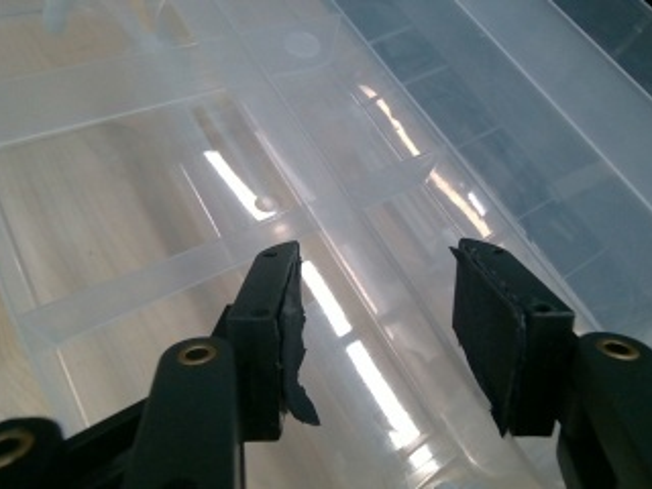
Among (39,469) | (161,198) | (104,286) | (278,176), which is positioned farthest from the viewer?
(278,176)

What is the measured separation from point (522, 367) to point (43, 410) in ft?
0.826

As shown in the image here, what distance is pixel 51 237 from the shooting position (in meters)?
0.279

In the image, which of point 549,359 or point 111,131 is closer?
point 549,359

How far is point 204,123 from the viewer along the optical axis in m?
0.341

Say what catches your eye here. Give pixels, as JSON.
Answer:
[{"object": "clear dividers", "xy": [155, 276]}]

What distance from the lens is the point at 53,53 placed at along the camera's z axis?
34.7 centimetres

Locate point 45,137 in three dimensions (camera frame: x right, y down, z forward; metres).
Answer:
(-0.193, -0.074, 0.311)

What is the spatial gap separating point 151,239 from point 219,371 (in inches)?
9.68

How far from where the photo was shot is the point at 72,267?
0.272 meters

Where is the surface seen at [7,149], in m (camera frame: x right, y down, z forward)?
(-0.212, -0.063, 0.301)

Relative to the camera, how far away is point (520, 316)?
71 millimetres

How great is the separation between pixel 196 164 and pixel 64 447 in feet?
0.933

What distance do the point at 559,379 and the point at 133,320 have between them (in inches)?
9.73

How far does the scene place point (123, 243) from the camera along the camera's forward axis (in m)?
0.284

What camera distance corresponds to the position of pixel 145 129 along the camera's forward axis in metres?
0.328

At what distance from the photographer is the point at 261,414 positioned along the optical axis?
7.4 centimetres
